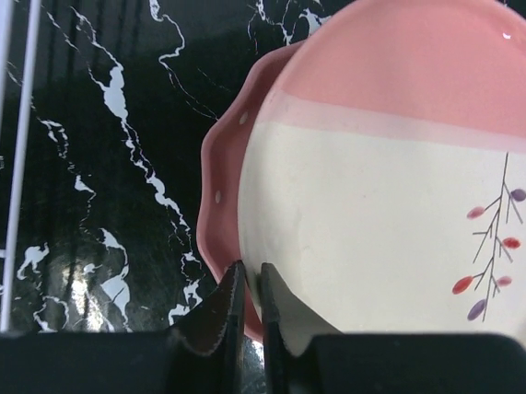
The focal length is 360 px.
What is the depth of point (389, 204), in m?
0.181
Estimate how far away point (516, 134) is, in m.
0.184
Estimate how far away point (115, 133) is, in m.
0.197
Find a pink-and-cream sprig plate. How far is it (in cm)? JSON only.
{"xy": [391, 184], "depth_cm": 18.0}
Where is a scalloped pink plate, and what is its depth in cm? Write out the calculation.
Position in the image: (221, 184)
Opposite edges: (205, 259), (261, 58)
Size in the image = sqrt((261 - 205)**2 + (259 - 58)**2) = 209 px
True size ~ 10.9 cm
Distance from the camera = focal length * true size / size in the image = 360 * 10.9 / 209 = 18.8 cm
